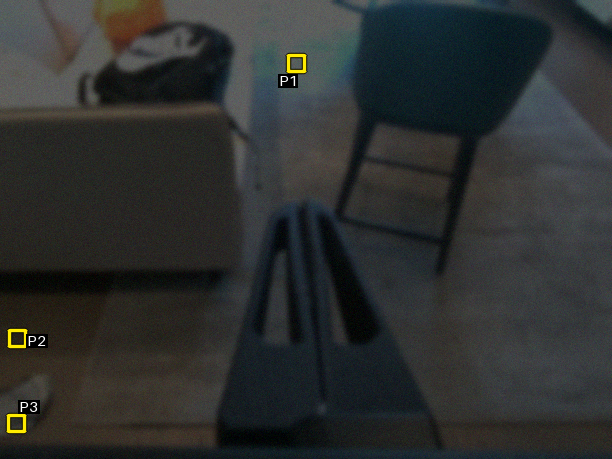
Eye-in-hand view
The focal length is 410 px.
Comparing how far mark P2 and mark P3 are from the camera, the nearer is mark P3.
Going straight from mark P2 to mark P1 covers 71.7 inches.
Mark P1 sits 87.8 inches from the camera.
